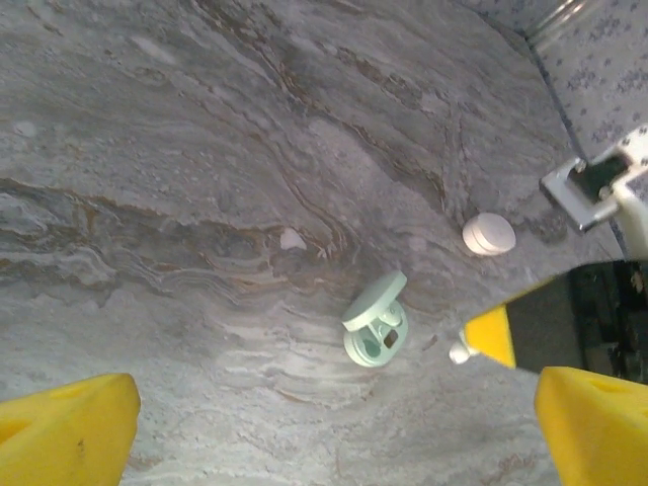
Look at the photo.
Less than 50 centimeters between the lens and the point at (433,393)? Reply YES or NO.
YES
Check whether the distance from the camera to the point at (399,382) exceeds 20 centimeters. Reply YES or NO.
YES
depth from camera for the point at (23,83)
24.3 centimeters
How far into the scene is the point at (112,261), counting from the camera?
23.2 centimeters
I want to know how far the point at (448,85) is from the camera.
52.1 centimeters
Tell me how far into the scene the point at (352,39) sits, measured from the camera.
44.6 centimeters
